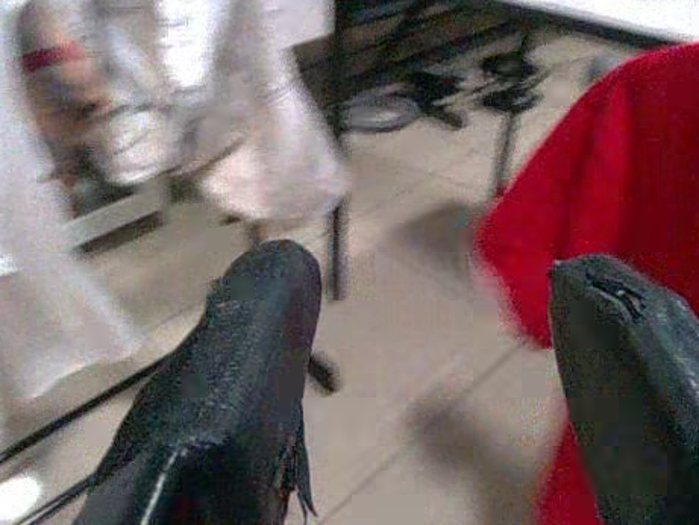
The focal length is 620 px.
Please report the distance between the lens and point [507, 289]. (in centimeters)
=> 49.1
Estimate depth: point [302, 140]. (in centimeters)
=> 85.4
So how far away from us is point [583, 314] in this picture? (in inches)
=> 3.3
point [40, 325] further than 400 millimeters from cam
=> Yes.
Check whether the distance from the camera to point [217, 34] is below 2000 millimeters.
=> Yes.
